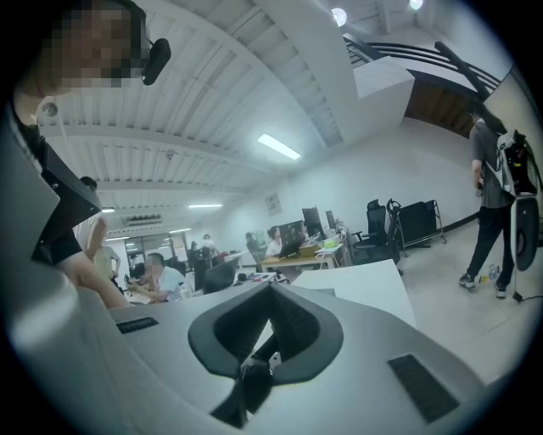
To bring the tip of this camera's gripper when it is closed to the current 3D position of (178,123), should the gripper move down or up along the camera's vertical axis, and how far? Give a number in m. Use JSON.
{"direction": "up", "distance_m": 1.719}

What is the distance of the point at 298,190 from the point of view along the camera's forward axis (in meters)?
4.041

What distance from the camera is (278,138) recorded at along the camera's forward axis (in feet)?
9.541

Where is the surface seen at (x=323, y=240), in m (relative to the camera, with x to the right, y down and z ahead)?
(0.812, 0.326, 1.767)

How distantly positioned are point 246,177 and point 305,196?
87.33 inches

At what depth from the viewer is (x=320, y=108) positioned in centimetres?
212.0

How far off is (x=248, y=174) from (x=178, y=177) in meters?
2.266

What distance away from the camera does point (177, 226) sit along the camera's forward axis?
5.401 m

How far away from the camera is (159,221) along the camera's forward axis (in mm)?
4980

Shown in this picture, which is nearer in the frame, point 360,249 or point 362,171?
point 360,249

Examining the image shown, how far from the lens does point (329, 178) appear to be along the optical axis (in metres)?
3.496

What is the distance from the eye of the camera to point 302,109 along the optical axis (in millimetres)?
1857

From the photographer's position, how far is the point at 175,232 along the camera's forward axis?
5.511 metres

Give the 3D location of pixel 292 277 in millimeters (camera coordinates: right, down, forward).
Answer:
(474, 1147, 2348)

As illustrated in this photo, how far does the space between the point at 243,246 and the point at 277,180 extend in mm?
3076

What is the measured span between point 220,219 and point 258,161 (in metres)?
3.527

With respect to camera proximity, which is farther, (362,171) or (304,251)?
(362,171)

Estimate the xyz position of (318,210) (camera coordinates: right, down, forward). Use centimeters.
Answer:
(153.5, -24.9, 372.8)

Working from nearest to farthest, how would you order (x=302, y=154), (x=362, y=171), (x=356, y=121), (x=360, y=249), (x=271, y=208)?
(x=360, y=249) → (x=356, y=121) → (x=362, y=171) → (x=302, y=154) → (x=271, y=208)

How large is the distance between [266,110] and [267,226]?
3.520 meters

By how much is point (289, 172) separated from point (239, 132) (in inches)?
88.50

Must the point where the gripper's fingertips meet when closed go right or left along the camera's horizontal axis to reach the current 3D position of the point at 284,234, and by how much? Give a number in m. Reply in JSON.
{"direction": "right", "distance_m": 0.223}

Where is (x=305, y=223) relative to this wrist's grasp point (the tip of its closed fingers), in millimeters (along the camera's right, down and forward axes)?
(535, 10, 1638)

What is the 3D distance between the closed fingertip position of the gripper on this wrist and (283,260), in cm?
170.1

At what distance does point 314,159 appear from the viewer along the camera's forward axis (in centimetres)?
372.9

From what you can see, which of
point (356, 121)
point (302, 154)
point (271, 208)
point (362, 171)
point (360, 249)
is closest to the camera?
point (360, 249)

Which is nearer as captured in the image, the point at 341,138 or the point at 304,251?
the point at 304,251
